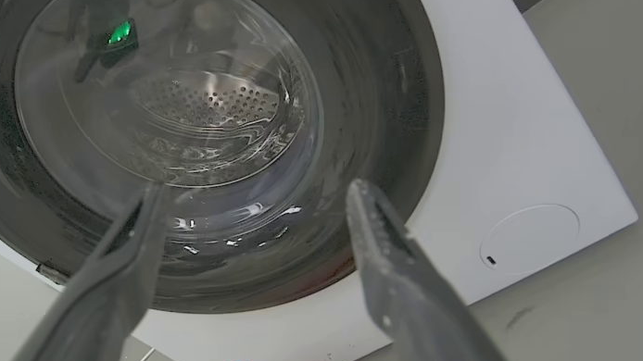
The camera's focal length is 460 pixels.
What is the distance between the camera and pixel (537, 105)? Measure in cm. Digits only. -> 46.1
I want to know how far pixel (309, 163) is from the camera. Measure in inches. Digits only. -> 18.3
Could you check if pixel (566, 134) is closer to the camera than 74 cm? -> yes
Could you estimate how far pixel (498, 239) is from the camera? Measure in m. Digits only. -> 0.566
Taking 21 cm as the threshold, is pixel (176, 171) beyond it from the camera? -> yes
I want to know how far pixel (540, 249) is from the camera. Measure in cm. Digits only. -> 58.3
